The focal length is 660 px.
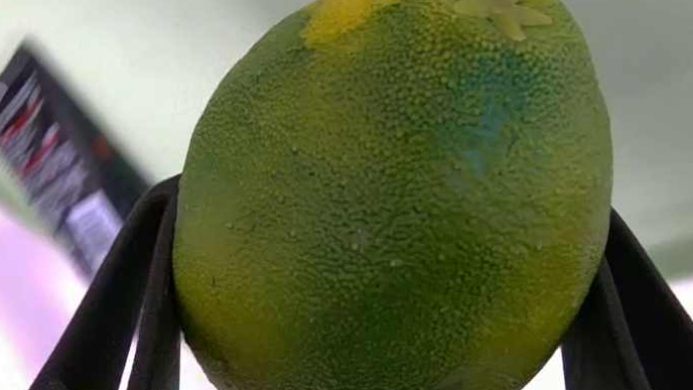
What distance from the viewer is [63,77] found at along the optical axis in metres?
0.26

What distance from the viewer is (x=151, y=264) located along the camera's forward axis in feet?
0.33

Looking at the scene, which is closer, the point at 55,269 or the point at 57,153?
the point at 57,153

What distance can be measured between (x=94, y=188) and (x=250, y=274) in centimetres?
19.7

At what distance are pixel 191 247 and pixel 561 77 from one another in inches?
2.15

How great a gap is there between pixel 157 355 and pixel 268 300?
0.02 meters

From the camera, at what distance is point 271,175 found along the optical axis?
0.09 meters

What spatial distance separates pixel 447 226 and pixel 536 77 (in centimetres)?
2.2

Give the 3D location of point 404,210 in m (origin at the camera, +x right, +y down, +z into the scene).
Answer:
(0.007, 0.002, 0.078)

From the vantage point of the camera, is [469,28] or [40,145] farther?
[40,145]

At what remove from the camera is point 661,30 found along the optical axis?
0.17m

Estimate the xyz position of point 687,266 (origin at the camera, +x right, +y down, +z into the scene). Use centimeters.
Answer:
(10.8, 2.3, 21.3)

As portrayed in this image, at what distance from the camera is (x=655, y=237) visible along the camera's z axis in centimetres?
20.9

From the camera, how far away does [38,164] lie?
0.27 metres

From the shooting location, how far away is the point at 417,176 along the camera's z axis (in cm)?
7.8

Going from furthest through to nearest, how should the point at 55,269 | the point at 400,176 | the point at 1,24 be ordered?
the point at 55,269
the point at 1,24
the point at 400,176

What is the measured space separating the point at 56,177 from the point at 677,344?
24.3 cm

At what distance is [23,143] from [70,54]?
0.06 metres

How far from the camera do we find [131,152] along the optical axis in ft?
0.91

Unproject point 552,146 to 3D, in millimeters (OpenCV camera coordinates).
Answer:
(25, -6, 82)

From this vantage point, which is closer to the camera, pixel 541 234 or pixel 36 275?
pixel 541 234

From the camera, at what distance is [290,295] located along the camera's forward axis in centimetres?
8.2

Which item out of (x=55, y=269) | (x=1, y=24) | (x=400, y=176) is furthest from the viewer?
(x=55, y=269)
